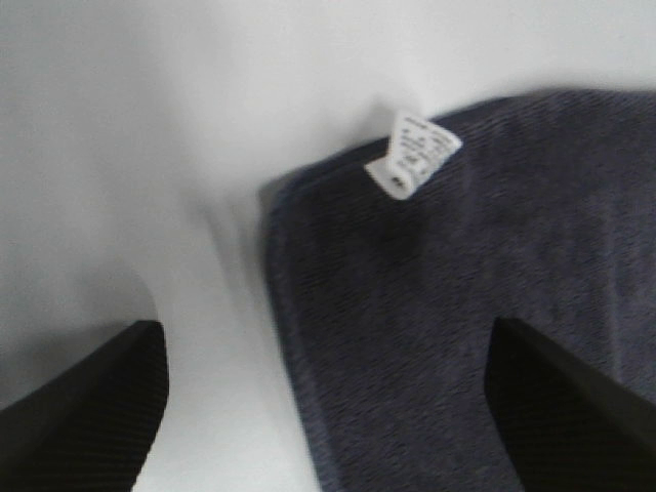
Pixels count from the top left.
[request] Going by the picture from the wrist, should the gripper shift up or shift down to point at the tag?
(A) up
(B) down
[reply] A
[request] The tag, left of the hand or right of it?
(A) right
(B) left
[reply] A
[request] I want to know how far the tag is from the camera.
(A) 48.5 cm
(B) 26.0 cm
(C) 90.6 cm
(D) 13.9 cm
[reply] D
